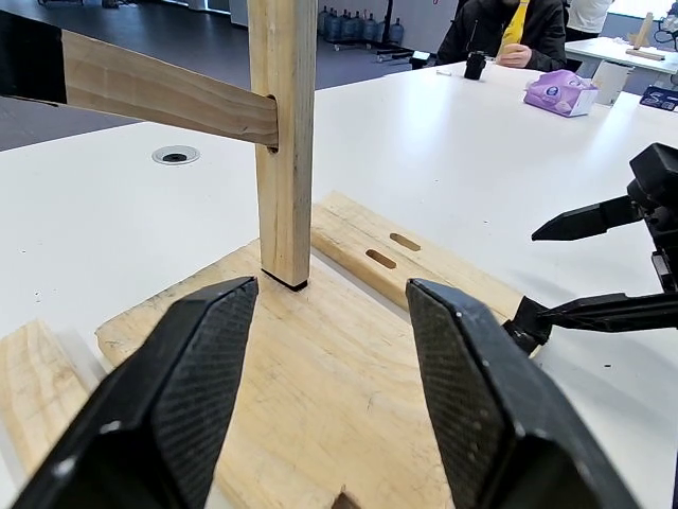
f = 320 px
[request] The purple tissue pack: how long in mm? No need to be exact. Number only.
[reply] 146
